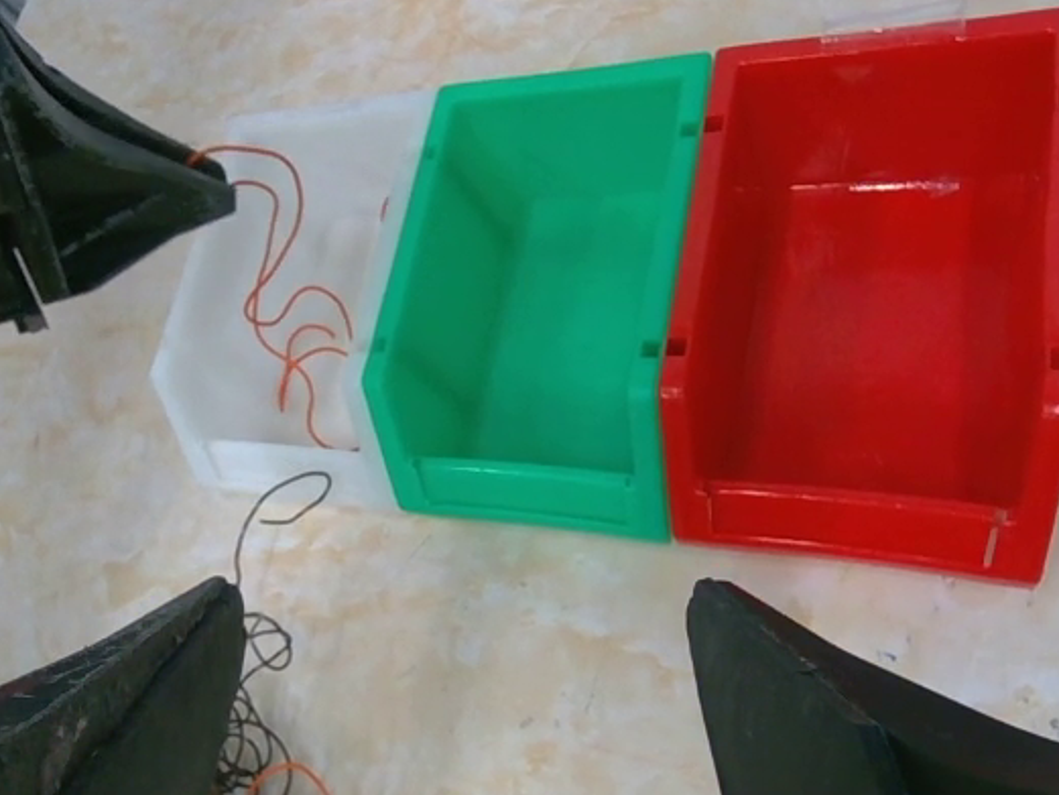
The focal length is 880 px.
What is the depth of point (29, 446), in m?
0.554
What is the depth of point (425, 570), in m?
0.405
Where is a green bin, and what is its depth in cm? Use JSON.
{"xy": [519, 338], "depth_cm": 41.7}
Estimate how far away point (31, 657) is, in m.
0.497
